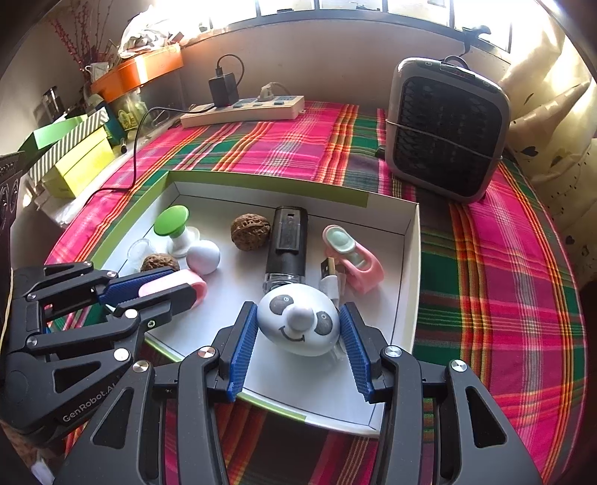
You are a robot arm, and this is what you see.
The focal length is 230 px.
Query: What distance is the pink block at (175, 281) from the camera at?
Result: 0.129 metres
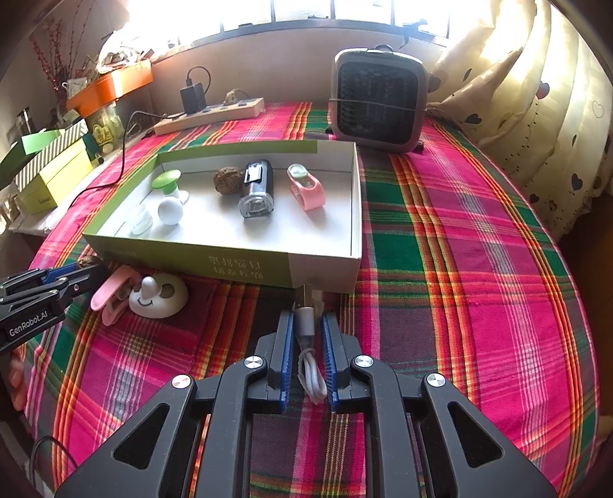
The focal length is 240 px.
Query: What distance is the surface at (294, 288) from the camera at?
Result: 0.146 metres
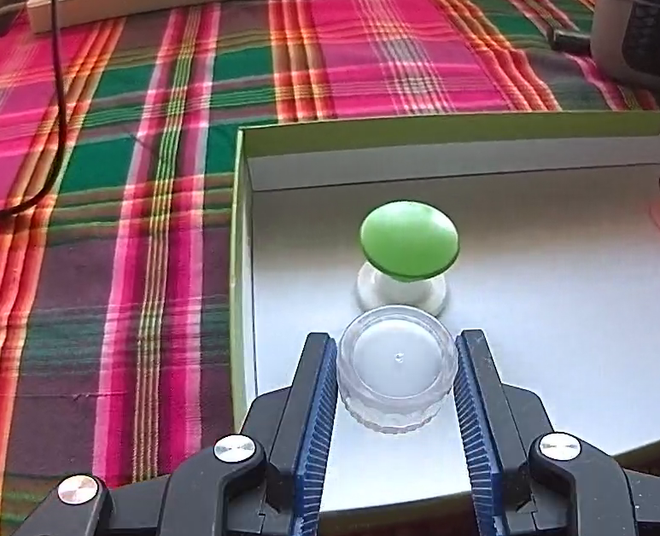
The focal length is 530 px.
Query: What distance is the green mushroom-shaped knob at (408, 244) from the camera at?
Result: 0.169 metres
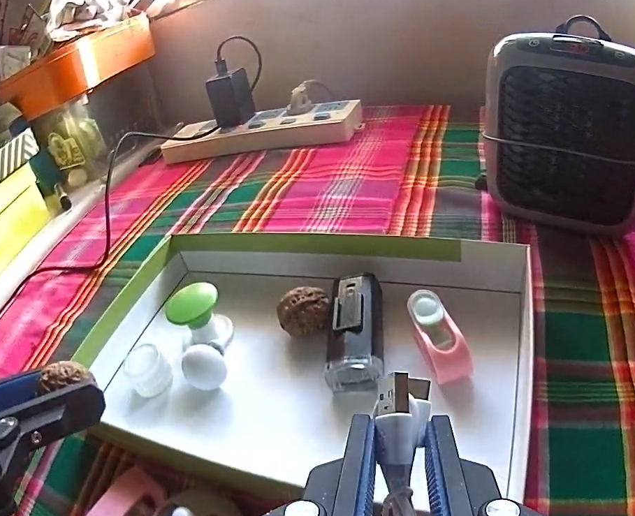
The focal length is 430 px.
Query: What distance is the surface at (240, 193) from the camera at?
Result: 0.407 metres
